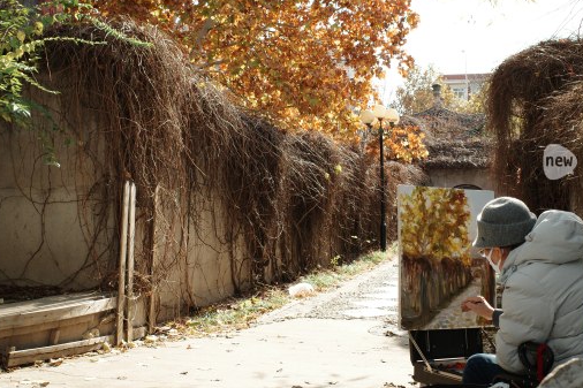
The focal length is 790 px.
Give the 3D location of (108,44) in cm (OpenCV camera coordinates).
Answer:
(-201, -166, 880)

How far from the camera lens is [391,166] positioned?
940 inches

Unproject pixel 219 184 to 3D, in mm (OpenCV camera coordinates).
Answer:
(-1049, -138, 11648)

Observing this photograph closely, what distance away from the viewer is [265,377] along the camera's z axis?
727 cm

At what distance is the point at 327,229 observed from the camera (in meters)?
17.5

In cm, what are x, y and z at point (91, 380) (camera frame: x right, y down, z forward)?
(-172, 160, 699)

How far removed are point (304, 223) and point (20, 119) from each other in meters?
8.89

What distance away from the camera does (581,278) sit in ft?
13.5

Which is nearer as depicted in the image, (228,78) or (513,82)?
(513,82)

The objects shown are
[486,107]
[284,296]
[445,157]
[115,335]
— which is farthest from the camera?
[445,157]

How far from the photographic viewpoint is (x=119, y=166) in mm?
8958

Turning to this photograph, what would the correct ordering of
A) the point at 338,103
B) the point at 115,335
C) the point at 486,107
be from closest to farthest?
1. the point at 115,335
2. the point at 486,107
3. the point at 338,103

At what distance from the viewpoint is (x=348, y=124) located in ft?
58.9

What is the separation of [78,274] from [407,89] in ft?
149

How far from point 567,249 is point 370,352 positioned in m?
4.79

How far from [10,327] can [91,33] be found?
3.36 metres

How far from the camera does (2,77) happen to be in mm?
7491

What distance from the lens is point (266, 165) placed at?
13147mm

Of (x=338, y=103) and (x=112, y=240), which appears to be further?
(x=338, y=103)

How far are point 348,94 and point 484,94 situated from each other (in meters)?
7.24

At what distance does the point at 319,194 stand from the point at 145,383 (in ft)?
31.1

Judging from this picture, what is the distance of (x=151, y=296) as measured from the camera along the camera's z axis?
935 cm

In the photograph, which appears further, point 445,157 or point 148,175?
point 445,157
